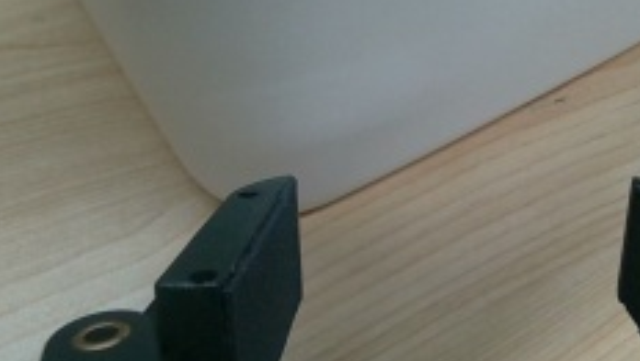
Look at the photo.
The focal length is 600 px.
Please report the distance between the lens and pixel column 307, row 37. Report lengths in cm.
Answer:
Roughly 13.6 cm from the viewpoint.
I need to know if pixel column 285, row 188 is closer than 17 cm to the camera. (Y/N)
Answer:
Y
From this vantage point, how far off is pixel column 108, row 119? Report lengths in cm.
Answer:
About 22.4 cm from the camera.
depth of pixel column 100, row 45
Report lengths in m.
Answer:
That's 0.243 m.
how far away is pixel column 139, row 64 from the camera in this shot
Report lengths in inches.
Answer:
Somewhere near 6.2 in.
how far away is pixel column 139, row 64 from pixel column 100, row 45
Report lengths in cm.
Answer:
Somewhere around 9.6 cm.
